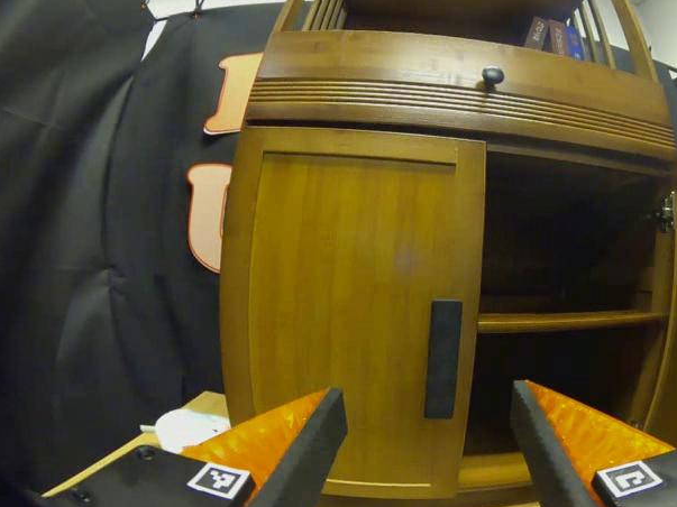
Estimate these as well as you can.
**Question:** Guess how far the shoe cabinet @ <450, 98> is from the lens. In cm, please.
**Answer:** 33.9 cm or so.

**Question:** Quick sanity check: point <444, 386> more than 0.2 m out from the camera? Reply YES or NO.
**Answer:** YES.

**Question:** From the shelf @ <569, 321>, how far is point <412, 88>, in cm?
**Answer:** 34.9 cm or so.

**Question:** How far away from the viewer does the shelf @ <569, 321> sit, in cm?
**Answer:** 33.8 cm from the camera.

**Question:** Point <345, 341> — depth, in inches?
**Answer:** 14.4 in or so.

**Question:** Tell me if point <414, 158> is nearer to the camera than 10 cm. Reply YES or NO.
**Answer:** NO.

